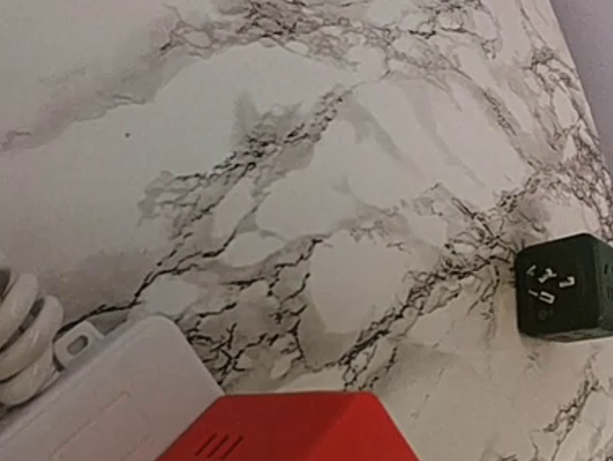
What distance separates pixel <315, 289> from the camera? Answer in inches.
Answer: approximately 8.8 in
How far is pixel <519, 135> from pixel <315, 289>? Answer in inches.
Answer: approximately 9.3 in
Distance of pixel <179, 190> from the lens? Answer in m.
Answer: approximately 0.196 m
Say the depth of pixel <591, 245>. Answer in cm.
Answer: approximately 28.7 cm
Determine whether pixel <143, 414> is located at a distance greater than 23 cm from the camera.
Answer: no
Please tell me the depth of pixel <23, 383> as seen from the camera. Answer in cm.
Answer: approximately 12.5 cm
